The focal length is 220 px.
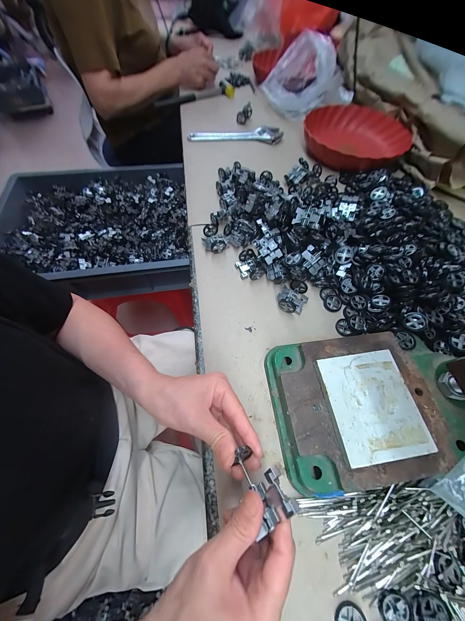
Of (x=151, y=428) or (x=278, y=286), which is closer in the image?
(x=278, y=286)

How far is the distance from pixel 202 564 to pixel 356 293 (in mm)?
360

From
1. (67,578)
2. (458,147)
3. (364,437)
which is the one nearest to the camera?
(364,437)

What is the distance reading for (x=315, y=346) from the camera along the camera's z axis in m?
0.28

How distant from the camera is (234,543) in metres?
0.16

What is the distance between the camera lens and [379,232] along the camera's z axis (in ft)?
1.27

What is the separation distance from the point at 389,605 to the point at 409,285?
0.35m

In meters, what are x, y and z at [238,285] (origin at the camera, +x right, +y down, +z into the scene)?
(0.009, -0.042, 0.365)

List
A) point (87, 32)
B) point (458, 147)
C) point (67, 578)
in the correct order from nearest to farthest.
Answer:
point (67, 578) → point (458, 147) → point (87, 32)

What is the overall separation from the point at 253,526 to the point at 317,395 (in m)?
0.14

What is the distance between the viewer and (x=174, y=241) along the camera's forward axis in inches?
24.21

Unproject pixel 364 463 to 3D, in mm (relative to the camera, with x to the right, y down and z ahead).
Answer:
(129, 149, 213)

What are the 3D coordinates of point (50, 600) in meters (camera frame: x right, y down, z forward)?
(-0.231, 0.369, 0.278)

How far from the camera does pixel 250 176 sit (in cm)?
45.6

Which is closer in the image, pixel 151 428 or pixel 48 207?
pixel 151 428

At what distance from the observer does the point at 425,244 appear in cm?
35.9

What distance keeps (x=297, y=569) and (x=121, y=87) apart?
1.04m

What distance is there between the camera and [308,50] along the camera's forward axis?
60.9 centimetres

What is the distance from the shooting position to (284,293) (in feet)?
1.16

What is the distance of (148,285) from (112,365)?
388 mm

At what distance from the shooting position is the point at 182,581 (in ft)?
0.51

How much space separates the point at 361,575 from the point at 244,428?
0.19m

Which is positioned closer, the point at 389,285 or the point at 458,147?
the point at 389,285
